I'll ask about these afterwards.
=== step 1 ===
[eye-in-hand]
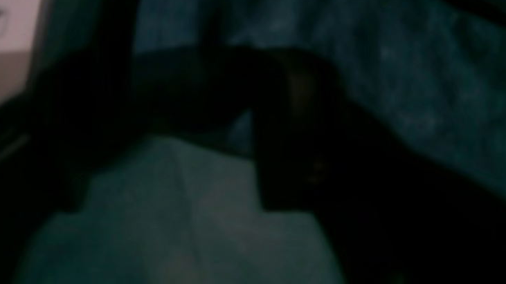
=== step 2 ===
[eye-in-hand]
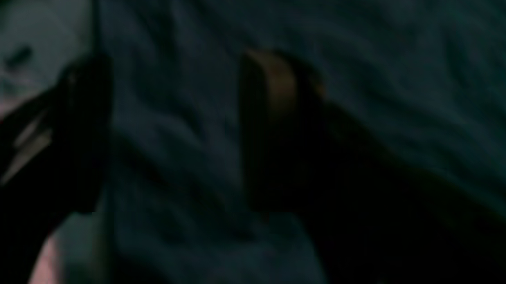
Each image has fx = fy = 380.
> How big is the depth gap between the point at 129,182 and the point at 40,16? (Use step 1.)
3 centimetres.
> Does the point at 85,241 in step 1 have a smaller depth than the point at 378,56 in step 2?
Yes.
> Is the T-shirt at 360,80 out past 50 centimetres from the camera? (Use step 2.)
No.
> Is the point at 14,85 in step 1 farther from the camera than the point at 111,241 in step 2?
No.
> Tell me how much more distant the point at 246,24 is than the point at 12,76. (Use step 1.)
3 centimetres.
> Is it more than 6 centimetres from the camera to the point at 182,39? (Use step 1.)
Yes.
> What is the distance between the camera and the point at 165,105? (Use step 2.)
20 centimetres.
